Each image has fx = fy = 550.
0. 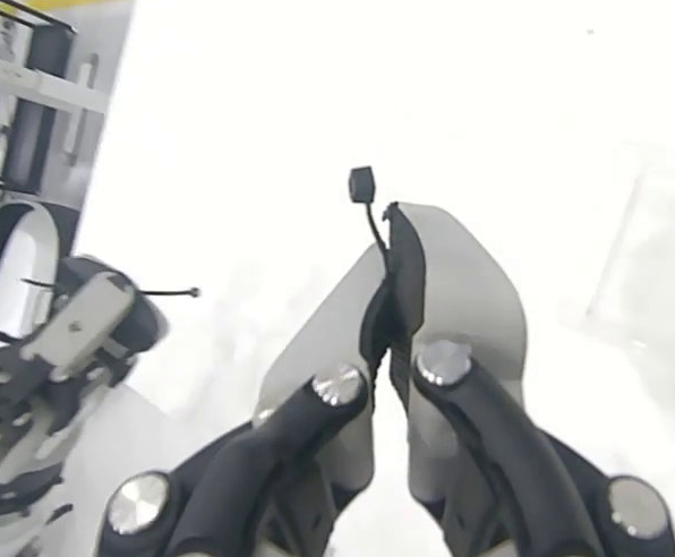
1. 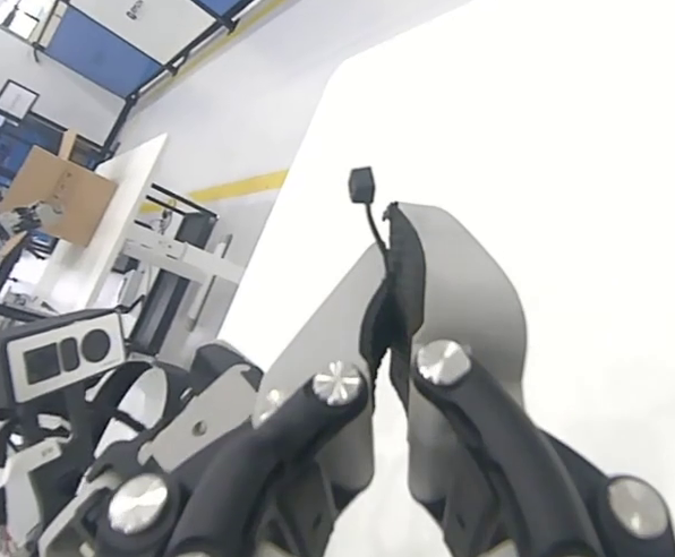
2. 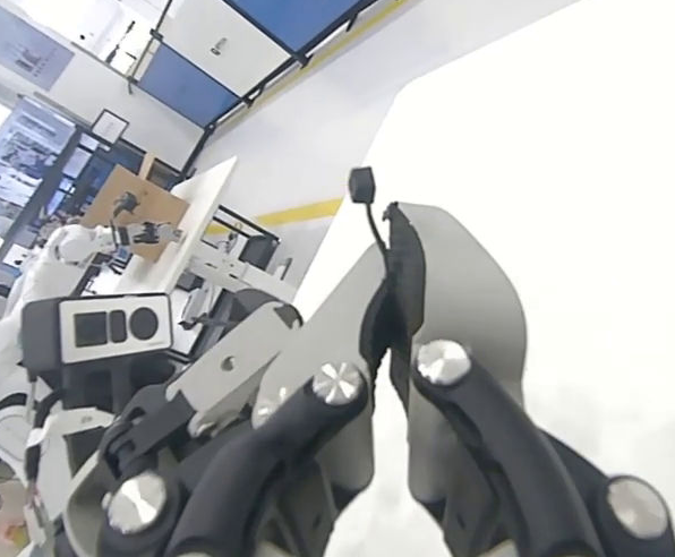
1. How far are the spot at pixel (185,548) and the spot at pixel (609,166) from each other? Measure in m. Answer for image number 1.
Looks like 0.34 m.
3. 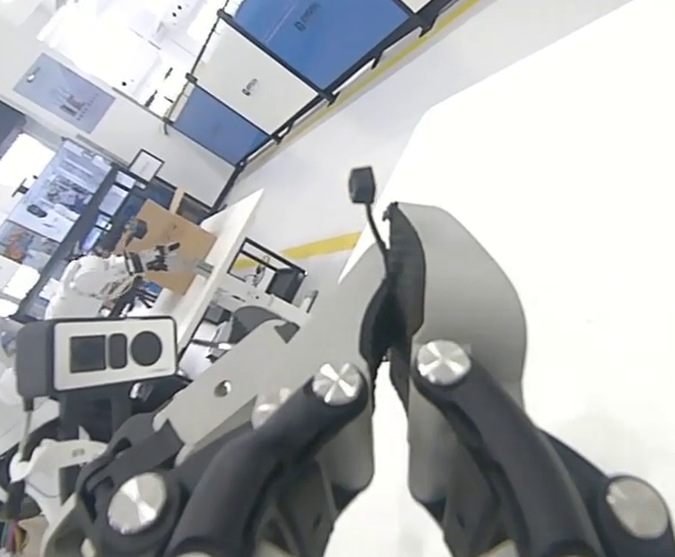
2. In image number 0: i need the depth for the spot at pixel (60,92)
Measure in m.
Roughly 1.43 m.
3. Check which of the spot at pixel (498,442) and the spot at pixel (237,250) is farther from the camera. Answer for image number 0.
The farther one is the spot at pixel (237,250).
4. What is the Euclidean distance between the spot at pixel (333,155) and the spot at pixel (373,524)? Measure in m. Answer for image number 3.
Best guess: 2.90 m.
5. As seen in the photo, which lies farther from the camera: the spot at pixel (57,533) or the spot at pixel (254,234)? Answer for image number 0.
The spot at pixel (57,533), it's more distant.
